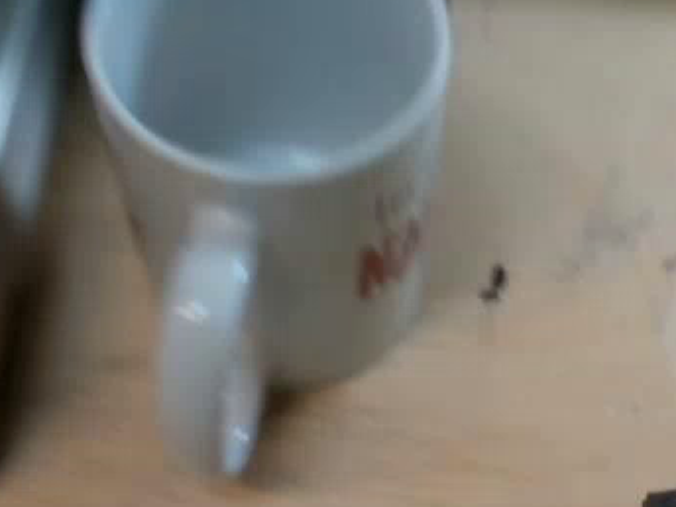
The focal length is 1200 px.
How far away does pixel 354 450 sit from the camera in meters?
0.302

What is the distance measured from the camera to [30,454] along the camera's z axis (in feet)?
0.977

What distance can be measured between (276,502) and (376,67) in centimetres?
10.9

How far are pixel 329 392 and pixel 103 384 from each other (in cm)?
5.8

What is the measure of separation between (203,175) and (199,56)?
75mm

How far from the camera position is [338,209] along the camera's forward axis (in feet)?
0.828

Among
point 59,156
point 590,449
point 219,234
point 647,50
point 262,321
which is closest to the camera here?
point 219,234

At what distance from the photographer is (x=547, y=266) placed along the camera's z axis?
1.098ft

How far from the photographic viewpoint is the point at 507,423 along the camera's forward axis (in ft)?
1.010

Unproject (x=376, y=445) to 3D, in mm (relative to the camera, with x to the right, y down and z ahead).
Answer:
(10, 49, 303)

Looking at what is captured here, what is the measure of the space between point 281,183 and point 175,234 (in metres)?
0.033

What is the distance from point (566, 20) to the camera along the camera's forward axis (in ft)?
1.261

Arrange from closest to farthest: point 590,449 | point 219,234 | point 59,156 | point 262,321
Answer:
point 219,234, point 262,321, point 590,449, point 59,156

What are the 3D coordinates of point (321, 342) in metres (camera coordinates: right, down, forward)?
(-0.004, 0.022, 0.295)

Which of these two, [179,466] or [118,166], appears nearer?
[118,166]

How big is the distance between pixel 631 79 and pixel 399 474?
150 millimetres

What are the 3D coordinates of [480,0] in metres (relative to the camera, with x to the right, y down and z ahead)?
(0.045, -0.080, 0.387)

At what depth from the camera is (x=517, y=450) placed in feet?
0.997

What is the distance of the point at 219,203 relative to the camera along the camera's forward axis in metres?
0.245

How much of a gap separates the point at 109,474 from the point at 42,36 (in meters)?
0.121

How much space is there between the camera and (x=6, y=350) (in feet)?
1.024

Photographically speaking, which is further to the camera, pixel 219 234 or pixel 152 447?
pixel 152 447

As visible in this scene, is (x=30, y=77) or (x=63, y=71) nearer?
(x=30, y=77)
